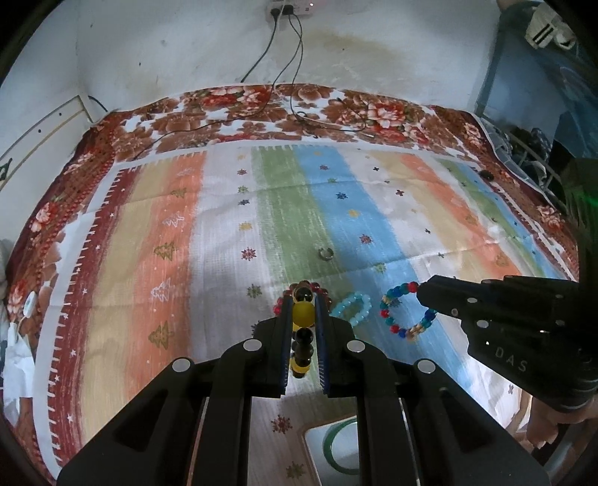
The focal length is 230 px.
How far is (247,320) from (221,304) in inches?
1.60

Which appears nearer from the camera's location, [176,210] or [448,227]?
[176,210]

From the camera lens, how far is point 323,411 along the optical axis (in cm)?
20.4

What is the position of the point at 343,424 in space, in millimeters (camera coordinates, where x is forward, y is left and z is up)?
(192, -44, -194)

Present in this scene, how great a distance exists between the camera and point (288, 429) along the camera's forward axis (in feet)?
0.61

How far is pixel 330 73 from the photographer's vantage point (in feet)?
2.61

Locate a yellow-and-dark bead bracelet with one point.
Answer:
[302, 313]

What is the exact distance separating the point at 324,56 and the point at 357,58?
15.3 cm

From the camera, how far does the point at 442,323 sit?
0.28 meters

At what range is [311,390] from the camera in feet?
0.72

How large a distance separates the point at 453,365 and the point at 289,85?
40.47 inches

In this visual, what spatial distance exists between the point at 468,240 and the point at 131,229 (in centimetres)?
68.4

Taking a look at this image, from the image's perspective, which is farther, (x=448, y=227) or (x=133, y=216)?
(x=448, y=227)

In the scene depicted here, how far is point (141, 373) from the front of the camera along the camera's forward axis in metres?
0.19

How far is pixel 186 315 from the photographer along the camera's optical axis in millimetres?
257

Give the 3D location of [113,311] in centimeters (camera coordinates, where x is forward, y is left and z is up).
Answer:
(23.7, 27.2, -9.3)

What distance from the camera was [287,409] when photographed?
0.662 feet

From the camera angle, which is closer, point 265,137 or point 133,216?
point 133,216
